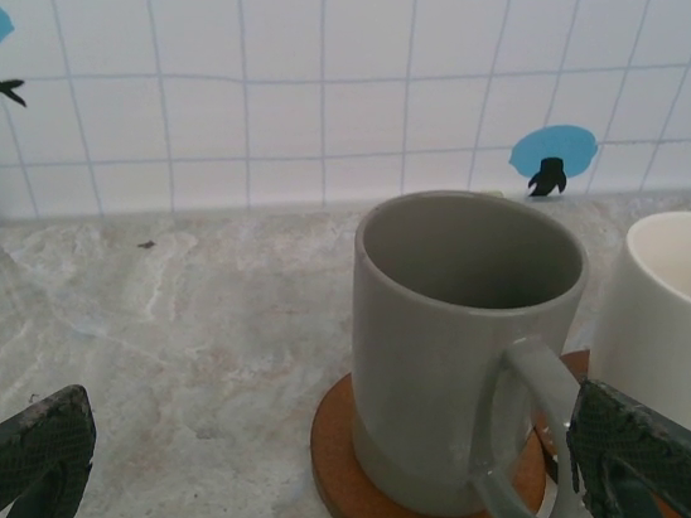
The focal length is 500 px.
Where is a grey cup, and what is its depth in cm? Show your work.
Position in the image: (469, 281)
Edge pixels: (470, 193), (470, 513)
Size in pixels = 513 − 193 = 320 px
Real size ≈ 13.1 cm
Depth = focal length × real size / size in pixels = 500 × 13.1 / 320 = 20.5 cm
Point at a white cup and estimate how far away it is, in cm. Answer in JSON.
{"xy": [660, 345], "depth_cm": 17.9}
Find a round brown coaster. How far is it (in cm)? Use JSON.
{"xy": [360, 508], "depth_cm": 21.0}
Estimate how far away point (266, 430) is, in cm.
25.6
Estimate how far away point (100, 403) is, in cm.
27.1
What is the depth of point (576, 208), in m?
0.456
